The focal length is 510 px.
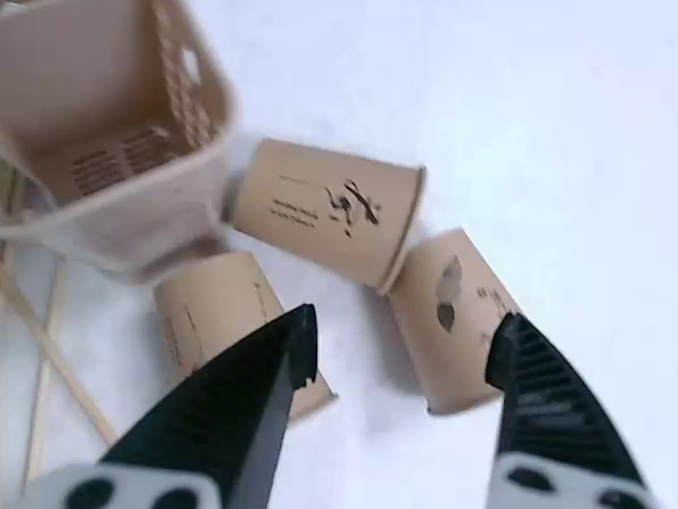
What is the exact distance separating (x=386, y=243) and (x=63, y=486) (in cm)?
18.6

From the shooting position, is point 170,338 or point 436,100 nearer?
point 170,338

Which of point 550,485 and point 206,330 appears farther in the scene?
point 206,330

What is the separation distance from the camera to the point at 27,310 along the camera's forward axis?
269 millimetres

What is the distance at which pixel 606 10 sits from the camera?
362 millimetres

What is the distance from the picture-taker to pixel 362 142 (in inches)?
12.34

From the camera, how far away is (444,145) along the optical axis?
1.060ft

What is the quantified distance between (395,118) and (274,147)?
93 millimetres

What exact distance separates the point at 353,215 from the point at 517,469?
17.7 cm

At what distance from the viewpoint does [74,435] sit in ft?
0.875

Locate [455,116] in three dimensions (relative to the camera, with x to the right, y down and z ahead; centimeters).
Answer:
(7.5, -8.9, 32.7)

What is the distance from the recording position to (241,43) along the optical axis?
308 mm

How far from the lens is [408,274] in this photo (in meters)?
0.266

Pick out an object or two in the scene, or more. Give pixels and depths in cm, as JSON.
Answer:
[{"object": "beige slotted basket", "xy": [96, 126], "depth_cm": 27.4}]

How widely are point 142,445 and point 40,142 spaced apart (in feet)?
0.758

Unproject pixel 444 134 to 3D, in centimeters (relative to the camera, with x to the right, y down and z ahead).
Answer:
(6.7, -7.6, 32.4)

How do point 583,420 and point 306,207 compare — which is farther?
point 306,207

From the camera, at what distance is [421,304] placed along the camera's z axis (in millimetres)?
260
